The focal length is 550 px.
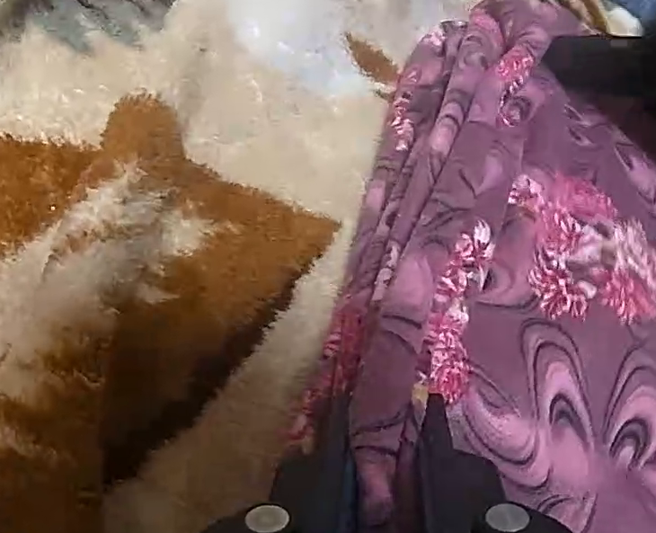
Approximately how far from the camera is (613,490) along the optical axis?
12.1 cm

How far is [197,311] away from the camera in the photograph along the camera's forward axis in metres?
0.13

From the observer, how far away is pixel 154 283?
4.81 inches

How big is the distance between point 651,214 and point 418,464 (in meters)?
0.13

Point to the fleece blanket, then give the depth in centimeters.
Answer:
(51, 182), 11.9 centimeters

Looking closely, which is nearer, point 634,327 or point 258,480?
point 258,480

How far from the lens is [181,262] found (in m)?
0.13

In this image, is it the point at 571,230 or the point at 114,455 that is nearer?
the point at 114,455

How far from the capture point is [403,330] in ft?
0.39

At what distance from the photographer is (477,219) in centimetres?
13.7

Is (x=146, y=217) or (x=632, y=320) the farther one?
(x=632, y=320)

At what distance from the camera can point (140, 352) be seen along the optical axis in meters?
0.12

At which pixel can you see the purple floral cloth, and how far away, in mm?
(591, 299), 143 mm

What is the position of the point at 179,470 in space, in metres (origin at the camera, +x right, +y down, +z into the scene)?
(-0.034, 0.045, 0.115)

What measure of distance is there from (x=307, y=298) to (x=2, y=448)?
86mm

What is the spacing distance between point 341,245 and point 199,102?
0.06 meters

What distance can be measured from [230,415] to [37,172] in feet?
0.24

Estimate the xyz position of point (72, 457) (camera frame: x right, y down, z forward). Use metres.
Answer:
(-0.054, 0.039, 0.102)

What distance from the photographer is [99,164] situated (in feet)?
0.39
